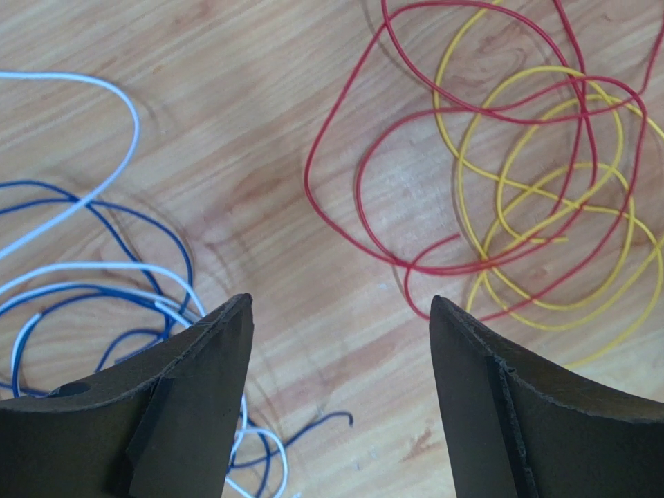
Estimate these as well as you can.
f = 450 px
What depth would a depth sensor at the camera report for the spot at pixel (35, 328), in inches? Spell it out. Answer: eight inches
Range to the spot at pixel (122, 143), in inches? Spell it out. Answer: eight inches
Can you tell how far the spot at pixel (227, 104) is from the camera, in inches? Spell it out. Answer: eight inches
how far is it the spot at pixel (641, 293) to the spot at pixel (227, 104)
Answer in inches. Spell it out. Answer: nine inches
So how much further back is the spot at pixel (641, 293) than the spot at pixel (56, 62), then, in inches? Spell it out. Answer: two inches
For this image, determine the depth of the spot at pixel (228, 134). Answer in inches. Spell it out. Answer: eight inches
Let me know the depth of the spot at pixel (487, 440). Answer in inches. Spell it out. Answer: three inches
Estimate the distance that separates the spot at pixel (56, 62) and the spot at pixel (35, 328). Answer in inches. Spell it out. Answer: five inches
